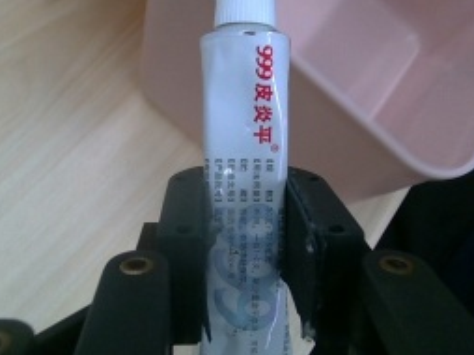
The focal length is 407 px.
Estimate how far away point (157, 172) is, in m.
0.25
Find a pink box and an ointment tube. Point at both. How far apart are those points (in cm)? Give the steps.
Pink box: at (407, 55), depth ≈ 32.9 cm
Ointment tube: at (243, 152), depth ≈ 9.6 cm
Difference in the image plane ≈ 18.2 cm
Depth difference = 32.9 - 9.6 = 23.3 cm
Total distance = sqrt(difference in the image plane^2 + depth difference^2) = sqrt(18.2^2 + 23.3^2) = 29.6 cm
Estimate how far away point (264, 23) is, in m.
0.10
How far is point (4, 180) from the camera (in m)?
0.23
